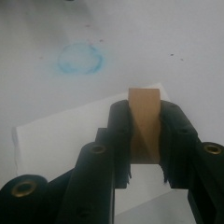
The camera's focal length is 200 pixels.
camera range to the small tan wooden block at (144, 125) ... 10 cm
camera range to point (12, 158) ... 18 cm
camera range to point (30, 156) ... 18 cm
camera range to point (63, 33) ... 24 cm
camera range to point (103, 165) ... 7 cm
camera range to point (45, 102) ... 20 cm
